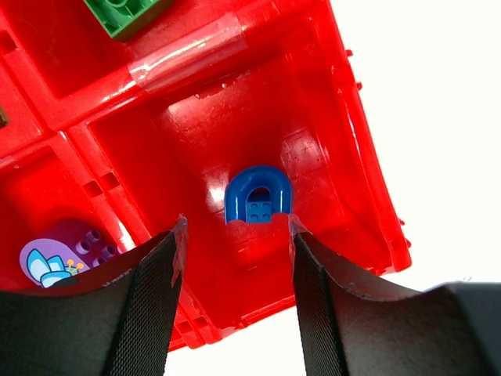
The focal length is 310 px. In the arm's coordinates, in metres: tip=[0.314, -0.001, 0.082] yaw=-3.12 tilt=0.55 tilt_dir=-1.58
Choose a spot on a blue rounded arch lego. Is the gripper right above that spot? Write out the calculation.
Blue rounded arch lego: at (258, 193)
Going straight down, the gripper lands at: (239, 190)
Offset right in the picture ≈ 0.013 m
Offset up in the picture ≈ -0.005 m
Picture right, in the arm's axes = (cos(yaw), sin(yaw)) = (cos(-3.12), sin(-3.12)) = (-1.000, -0.022)
Picture up, in the arm's axes = (-sin(yaw), cos(yaw)) = (0.022, -1.000)
Move = offset right × picture right + offset up × picture up = 0.013 × (-1.000, -0.022) + (-0.005) × (0.022, -1.000) = (-0.013, 0.005) m
Target = tip + move = (0.314, -0.001) + (-0.013, 0.005) = (0.301, 0.004) m
Length of the move = √((-0.013)² + 0.005²) = 0.014 m
Lined up (within 0.02 m)? 0.014 < 0.02, so yes
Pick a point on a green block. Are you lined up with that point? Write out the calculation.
Green block: at (122, 17)
Going straight down, the gripper lands at: (239, 190)
Offset right in the picture ≈ -0.063 m
Offset up in the picture ≈ 0.099 m
Picture right, in the arm's axes = (cos(yaw), sin(yaw)) = (cos(-3.12), sin(-3.12)) = (-1.000, -0.022)
Picture up, in the arm's axes = (-sin(yaw), cos(yaw)) = (0.022, -1.000)
Move = offset right × picture right + offset up × picture up = -0.063 × (-1.000, -0.022) + 0.099 × (0.022, -1.000) = (0.065, -0.098) m
Target = tip + move = (0.314, -0.001) + (0.065, -0.098) = (0.379, -0.099) m
Length of the move = √(0.065² + (-0.098)²) = 0.118 m
Lined up (within 0.02 m)? 0.118 ≥ 0.02, so no
